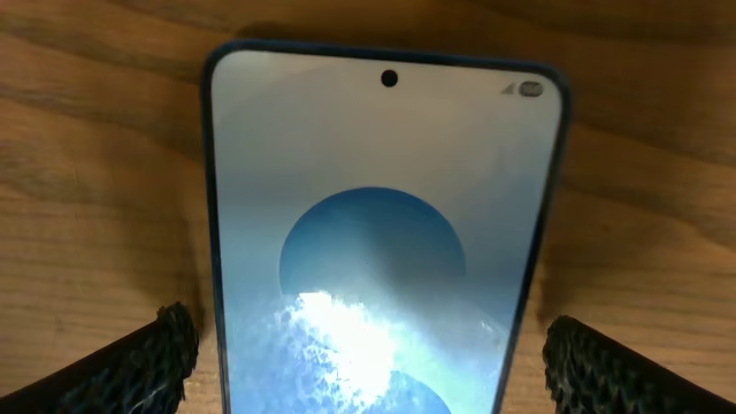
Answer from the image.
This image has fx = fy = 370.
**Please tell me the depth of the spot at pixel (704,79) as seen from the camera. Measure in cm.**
approximately 8.3 centimeters

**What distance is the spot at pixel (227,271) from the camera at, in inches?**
approximately 3.5 inches

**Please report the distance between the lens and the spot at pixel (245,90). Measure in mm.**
approximately 77 millimeters

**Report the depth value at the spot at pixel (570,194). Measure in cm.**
approximately 9.1 centimeters

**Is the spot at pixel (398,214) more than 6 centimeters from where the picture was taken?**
yes

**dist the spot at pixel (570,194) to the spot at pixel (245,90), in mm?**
approximately 79 millimeters

